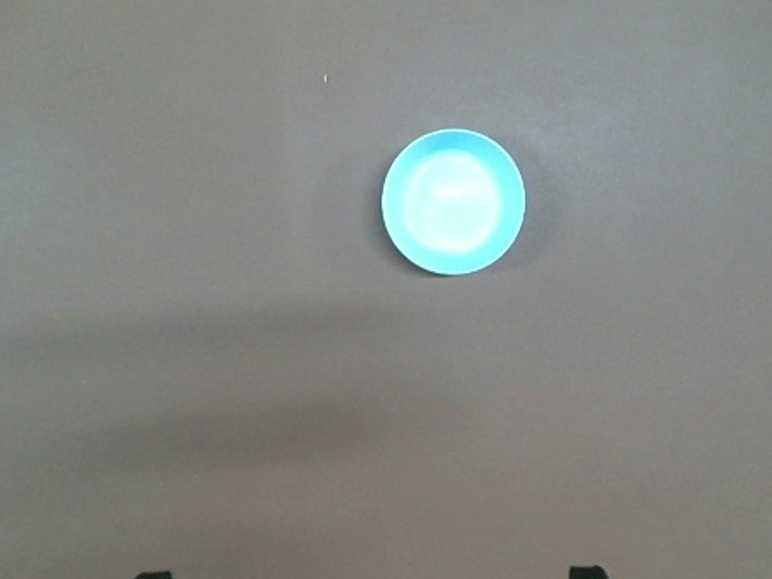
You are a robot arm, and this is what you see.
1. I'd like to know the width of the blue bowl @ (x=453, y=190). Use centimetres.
12 centimetres
